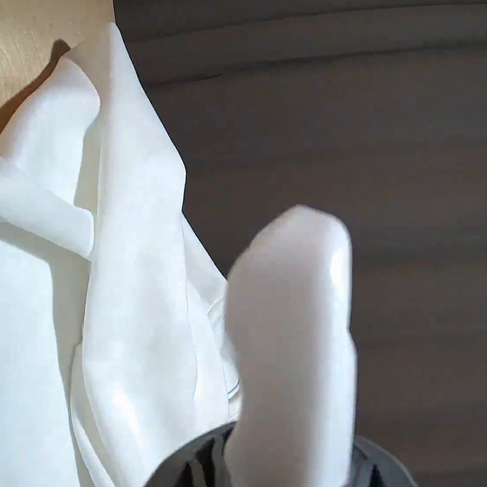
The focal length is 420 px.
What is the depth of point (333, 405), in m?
0.086
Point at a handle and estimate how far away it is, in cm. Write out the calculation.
Location: (295, 390)
Opposite edges: (231, 432), (354, 436)
Span in pixels = √((354 - 231)² + (436 - 432)²) = 123 px
Real span ≈ 2.7 cm
Distance = focal length · real span / span in pixels = 420 · 2.7 / 123 = 9.2 cm
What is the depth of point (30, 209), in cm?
19.2
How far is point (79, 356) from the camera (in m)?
0.264
